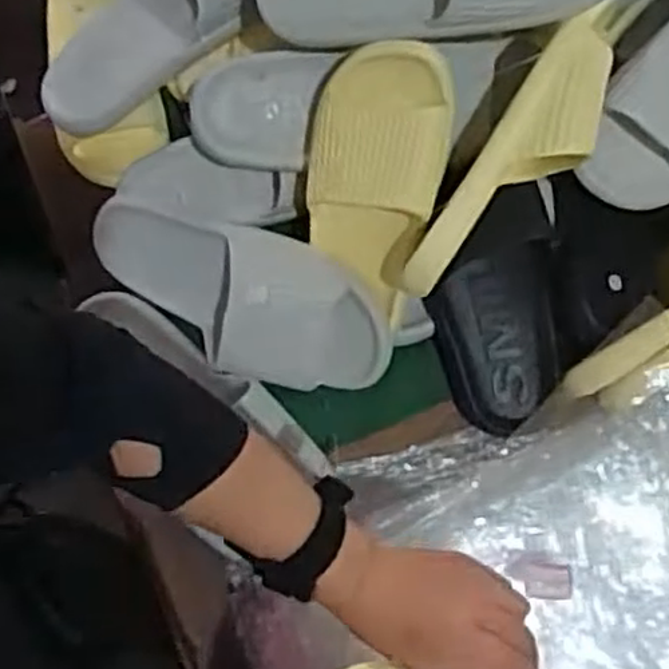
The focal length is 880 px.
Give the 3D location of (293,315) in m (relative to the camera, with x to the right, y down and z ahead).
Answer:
(-0.033, -0.015, 0.693)

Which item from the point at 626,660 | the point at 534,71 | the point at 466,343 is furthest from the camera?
the point at 466,343

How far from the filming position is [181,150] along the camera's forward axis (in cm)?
74.6

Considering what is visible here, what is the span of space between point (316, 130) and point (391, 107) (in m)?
0.065

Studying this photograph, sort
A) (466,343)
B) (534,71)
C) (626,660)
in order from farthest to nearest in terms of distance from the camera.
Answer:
1. (466,343)
2. (626,660)
3. (534,71)

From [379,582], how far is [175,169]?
403mm

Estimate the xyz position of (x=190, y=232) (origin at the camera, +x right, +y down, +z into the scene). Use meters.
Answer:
(-0.117, -0.083, 0.708)

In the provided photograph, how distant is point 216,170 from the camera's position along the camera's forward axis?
2.458 feet

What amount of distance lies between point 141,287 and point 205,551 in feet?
0.752

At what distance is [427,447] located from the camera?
753 mm

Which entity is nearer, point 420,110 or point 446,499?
point 420,110

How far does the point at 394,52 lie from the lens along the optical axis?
2.053 feet

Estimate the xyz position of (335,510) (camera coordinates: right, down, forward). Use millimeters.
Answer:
(0, 107, 537)

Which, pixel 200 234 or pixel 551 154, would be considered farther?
pixel 200 234

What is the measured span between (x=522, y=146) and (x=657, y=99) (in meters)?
0.128

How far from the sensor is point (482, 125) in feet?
2.038

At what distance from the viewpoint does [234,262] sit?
696mm

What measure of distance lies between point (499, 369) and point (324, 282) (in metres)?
0.166

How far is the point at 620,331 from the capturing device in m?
0.704

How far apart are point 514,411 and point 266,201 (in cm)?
27.3

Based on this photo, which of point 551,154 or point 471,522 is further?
point 471,522

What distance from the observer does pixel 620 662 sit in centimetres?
65.8

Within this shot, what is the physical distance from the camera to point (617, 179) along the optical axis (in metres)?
0.694
